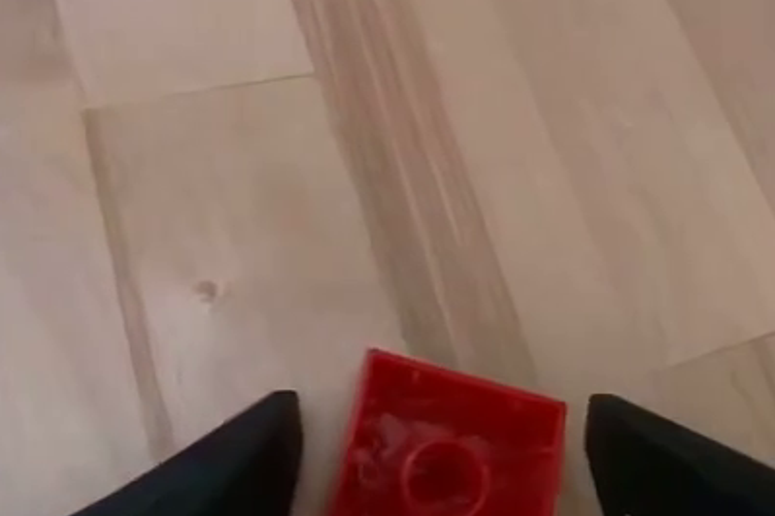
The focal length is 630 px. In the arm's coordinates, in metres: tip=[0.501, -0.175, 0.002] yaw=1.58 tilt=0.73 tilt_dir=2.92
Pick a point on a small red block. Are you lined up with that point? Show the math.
Small red block: at (441, 485)
Going straight down, the gripper lands at: (442, 431)
Gap right in the picture ~ -0.006 m
Gap up in the picture ~ -0.012 m
Picture right, in the arm's axes = (cos(yaw), sin(yaw)) = (cos(1.58), sin(1.58)) = (-0.009, 1.000)
Picture up, in the arm's axes = (-sin(yaw), cos(yaw)) = (-1.000, -0.009)
Move = gap right * picture right + gap up * picture up = -0.006 * (-0.009, 1.000) + (-0.012) * (-1.000, -0.009) = (0.012, -0.006) m
Goal = tip + move = (0.501, -0.175) + (0.012, -0.006) = (0.513, -0.181) m
Distance to move = sqrt(0.012**2 + (-0.006)**2) = 0.013 m
Lined up (within 0.02 m)? 0.013 < 0.02, so yes
